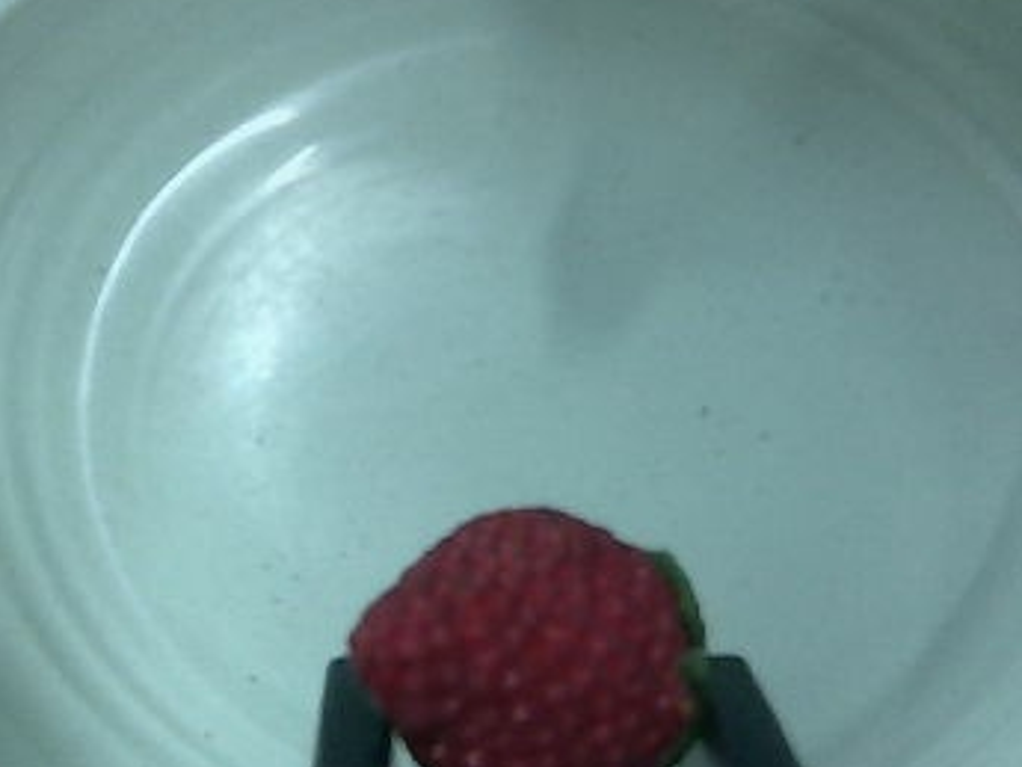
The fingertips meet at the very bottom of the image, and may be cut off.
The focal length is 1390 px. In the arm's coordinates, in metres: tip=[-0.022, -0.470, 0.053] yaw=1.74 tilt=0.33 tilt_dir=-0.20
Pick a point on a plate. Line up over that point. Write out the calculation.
Plate: at (413, 170)
Going straight down, the gripper lands at: (568, 505)
Error right in the picture ≈ -0.021 m
Error up in the picture ≈ 0.051 m
Picture right, in the arm's axes = (cos(yaw), sin(yaw)) = (cos(1.74), sin(1.74)) = (-0.168, 0.986)
Picture up, in the arm's axes = (-sin(yaw), cos(yaw)) = (-0.986, -0.168)
Move = error right · picture right + error up · picture up = -0.021 · (-0.168, 0.986) + 0.051 · (-0.986, -0.168) = (-0.047, -0.029) m
Goal = tip + move = (-0.022, -0.470) + (-0.047, -0.029) = (-0.069, -0.499) m
Length of the move = √((-0.047)² + (-0.029)²) = 0.055 m
Lined up already (within 0.02 m)? 0.055 ≥ 0.02, so no
